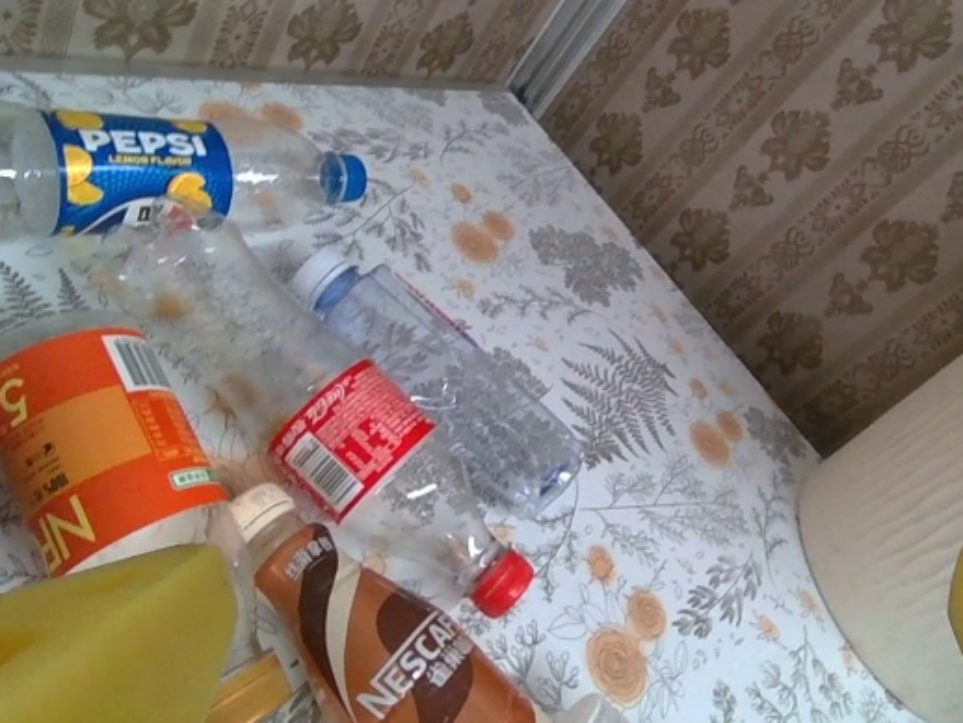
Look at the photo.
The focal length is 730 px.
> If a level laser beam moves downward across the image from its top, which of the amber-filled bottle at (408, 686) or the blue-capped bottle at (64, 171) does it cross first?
the blue-capped bottle
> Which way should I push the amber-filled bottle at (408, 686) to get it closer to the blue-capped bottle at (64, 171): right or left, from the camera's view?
left
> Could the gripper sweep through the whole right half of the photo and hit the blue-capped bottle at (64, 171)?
no
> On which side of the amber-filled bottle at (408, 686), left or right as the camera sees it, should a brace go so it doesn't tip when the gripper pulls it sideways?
right
